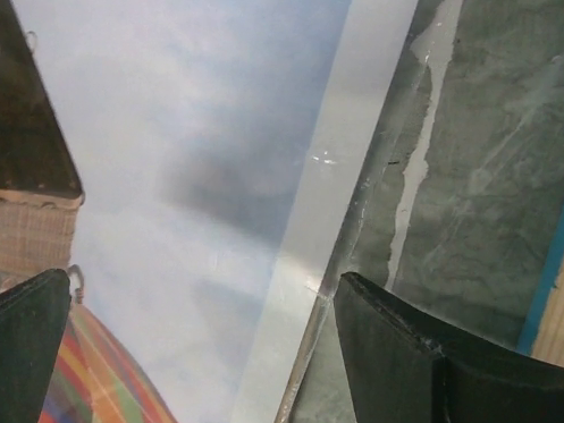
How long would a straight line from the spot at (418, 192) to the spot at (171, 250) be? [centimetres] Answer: around 9.1 cm
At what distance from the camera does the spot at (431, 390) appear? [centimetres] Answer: around 8.4 cm
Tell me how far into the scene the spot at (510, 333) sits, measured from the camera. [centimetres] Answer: around 14.9 cm
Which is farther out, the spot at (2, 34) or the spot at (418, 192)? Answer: the spot at (2, 34)
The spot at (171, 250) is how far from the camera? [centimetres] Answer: around 18.5 cm
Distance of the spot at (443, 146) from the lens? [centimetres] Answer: around 14.3 cm
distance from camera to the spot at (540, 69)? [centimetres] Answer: around 13.1 cm
